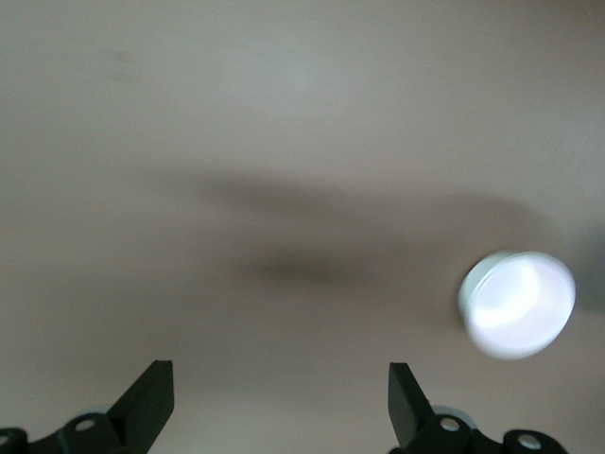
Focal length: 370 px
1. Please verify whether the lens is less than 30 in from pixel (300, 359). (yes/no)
Yes
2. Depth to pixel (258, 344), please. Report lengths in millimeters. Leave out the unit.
468
